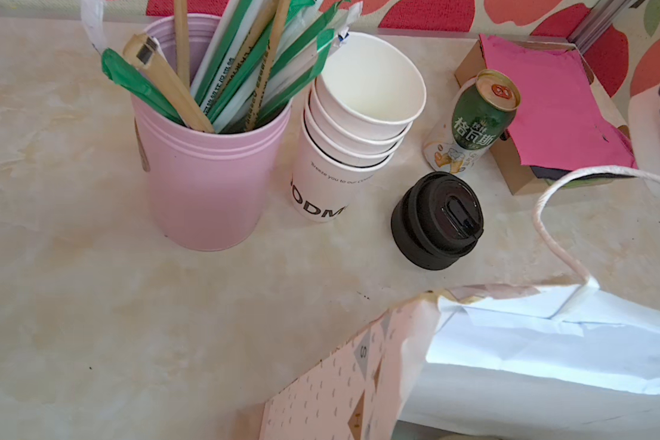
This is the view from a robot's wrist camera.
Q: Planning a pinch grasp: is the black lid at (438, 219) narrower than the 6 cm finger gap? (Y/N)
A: N
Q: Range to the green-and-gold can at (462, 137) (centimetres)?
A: 45.1 cm
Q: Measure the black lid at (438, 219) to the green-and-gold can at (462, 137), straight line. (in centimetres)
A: 10.8 cm
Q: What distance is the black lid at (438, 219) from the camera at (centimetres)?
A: 40.5 cm
